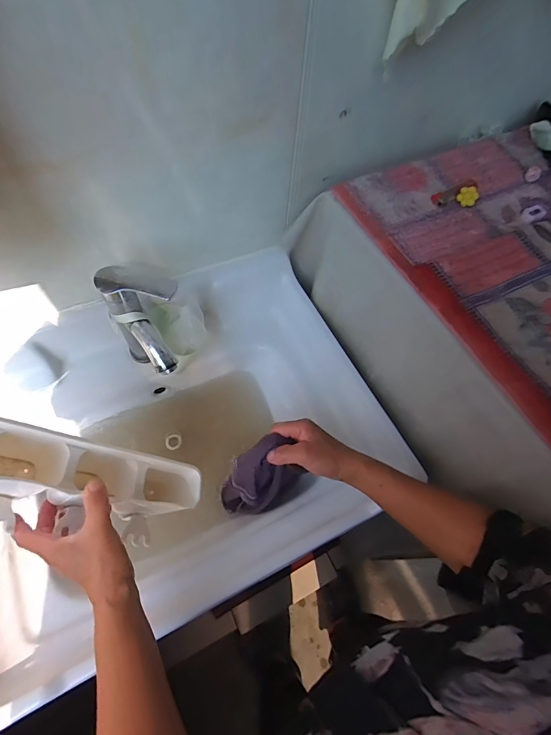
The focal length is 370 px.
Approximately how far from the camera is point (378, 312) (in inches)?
21.69

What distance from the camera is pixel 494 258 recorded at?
1.634ft

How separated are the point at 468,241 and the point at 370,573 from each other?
1.12 metres

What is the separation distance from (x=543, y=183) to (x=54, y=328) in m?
0.84

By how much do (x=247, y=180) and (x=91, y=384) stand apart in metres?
0.42

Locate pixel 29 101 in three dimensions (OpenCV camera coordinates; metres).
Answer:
(-0.246, -0.266, 0.371)

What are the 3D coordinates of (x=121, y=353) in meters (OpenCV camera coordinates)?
(-0.265, -0.024, 0.640)

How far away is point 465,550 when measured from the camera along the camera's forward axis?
36.7cm

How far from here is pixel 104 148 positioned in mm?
432

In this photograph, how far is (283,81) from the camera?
0.46 meters

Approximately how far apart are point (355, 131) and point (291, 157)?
0.12 meters

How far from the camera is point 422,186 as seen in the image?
0.59 m

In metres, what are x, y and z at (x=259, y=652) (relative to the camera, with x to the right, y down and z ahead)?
(-0.046, 0.825, 1.076)

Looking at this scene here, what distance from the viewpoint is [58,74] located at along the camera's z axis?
366mm

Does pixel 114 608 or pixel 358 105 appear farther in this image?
pixel 358 105

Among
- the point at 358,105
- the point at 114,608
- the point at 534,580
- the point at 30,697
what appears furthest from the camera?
the point at 358,105

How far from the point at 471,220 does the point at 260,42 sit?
365mm

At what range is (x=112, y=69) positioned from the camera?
14.96 inches

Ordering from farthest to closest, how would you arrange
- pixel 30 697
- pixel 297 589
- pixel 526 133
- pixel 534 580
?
pixel 297 589 → pixel 526 133 → pixel 30 697 → pixel 534 580

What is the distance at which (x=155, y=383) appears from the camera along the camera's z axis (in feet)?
2.15

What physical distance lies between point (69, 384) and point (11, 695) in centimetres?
39.3

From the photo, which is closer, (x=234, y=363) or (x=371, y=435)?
(x=371, y=435)
